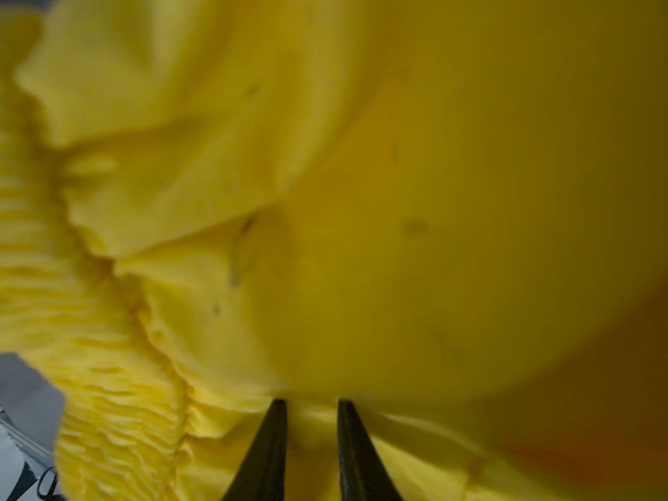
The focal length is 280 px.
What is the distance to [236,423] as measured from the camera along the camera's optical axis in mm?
117

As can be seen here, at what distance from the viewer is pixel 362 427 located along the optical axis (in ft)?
0.258

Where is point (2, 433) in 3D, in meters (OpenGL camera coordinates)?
(-0.632, -0.326, -0.482)

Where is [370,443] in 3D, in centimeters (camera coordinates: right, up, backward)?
(0.9, -4.6, -7.2)

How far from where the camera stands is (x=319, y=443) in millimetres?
113

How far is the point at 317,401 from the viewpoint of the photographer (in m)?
0.109

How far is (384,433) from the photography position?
0.107 m

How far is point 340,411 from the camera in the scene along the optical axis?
86mm

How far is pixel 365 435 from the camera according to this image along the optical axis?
7.5 centimetres

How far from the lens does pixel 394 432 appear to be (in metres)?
0.106

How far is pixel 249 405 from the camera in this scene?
0.113m
